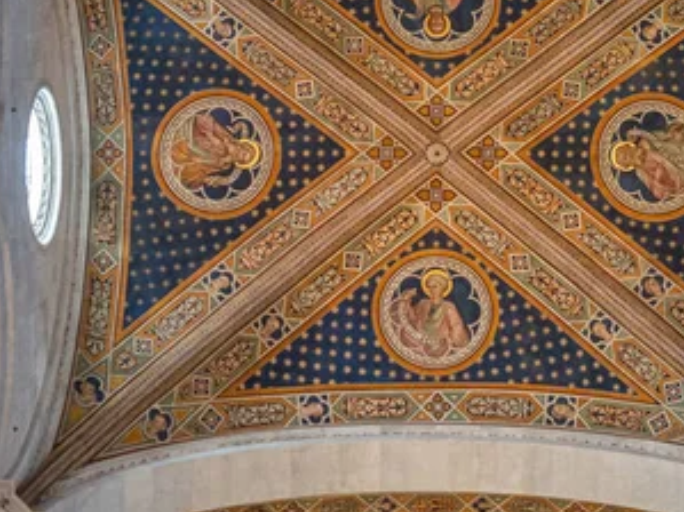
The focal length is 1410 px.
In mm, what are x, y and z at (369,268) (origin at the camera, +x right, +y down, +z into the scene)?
(349, 157, 17841)

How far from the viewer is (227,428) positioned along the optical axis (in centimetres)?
1748

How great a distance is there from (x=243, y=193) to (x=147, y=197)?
119 centimetres

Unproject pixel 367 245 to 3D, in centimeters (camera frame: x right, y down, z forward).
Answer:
(32, -13, 1783)

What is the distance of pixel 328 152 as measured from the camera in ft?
58.0

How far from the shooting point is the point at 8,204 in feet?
49.3

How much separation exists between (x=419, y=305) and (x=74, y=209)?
440 centimetres

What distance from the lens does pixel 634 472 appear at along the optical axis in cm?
1667

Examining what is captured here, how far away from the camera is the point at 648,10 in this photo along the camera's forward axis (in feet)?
54.7

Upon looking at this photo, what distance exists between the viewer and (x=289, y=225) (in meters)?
17.8

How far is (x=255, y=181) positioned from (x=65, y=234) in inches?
94.6

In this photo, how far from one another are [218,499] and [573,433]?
434cm

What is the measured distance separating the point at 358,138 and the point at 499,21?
2283mm

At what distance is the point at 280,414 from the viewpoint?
17.7 meters

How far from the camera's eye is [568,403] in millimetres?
17442

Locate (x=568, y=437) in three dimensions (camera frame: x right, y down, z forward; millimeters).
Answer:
(2758, 2213, 17186)

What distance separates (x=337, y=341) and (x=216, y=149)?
2.85 meters

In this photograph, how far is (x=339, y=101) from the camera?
57.4 feet
